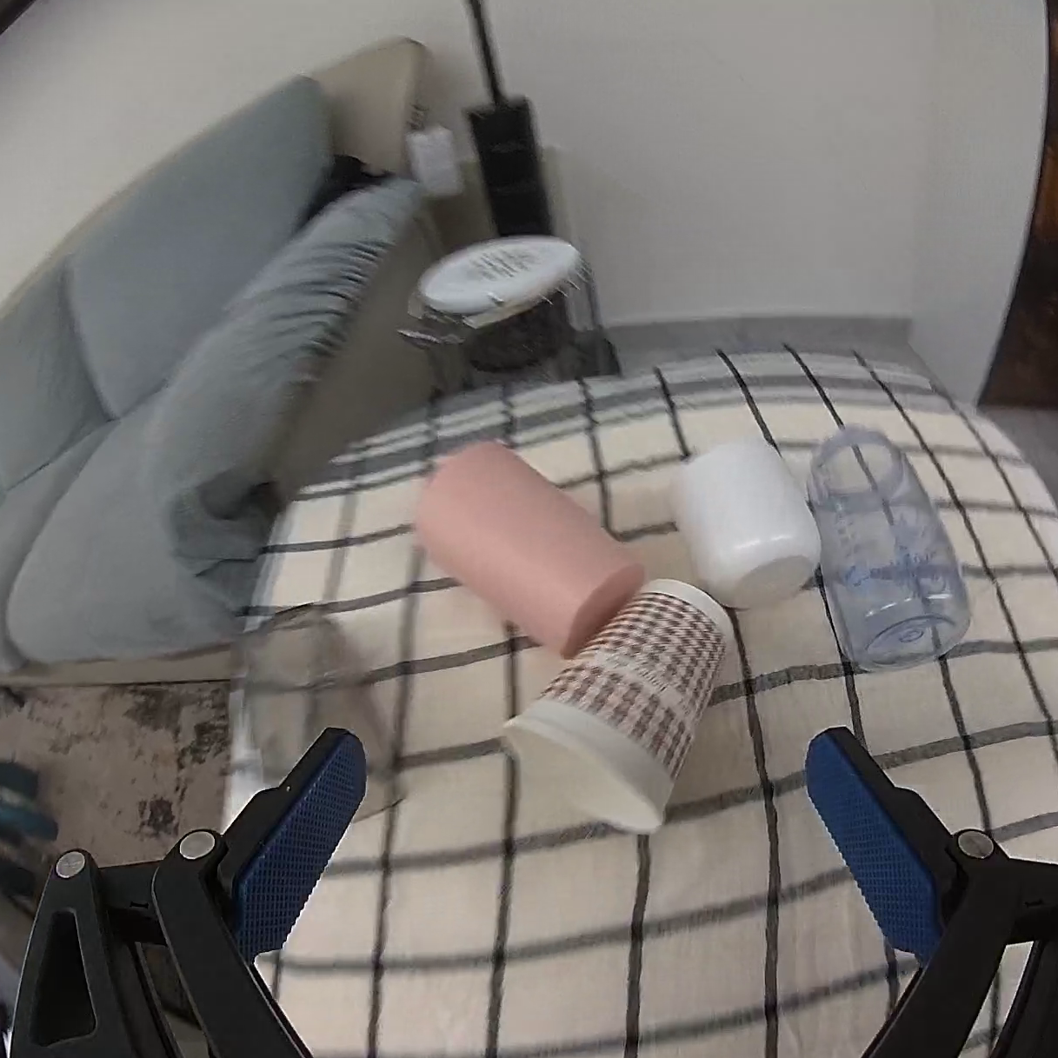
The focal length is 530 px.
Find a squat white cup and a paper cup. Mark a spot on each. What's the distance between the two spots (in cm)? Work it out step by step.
Squat white cup: pixel (749, 525), depth ≈ 23.6 cm
Paper cup: pixel (636, 687), depth ≈ 19.4 cm
Difference in the image plane ≈ 8.6 cm
Depth difference = 23.6 - 19.4 = 4.2 cm
Total distance = √(difference in the image plane² + depth difference²) = √(8.6² + 4.2²) = 9.6 cm
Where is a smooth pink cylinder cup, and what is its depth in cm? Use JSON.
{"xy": [528, 547], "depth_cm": 24.2}
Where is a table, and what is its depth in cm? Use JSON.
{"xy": [767, 861], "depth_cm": 20.1}
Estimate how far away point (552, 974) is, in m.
0.184
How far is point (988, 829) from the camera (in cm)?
18.2
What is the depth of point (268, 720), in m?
0.234
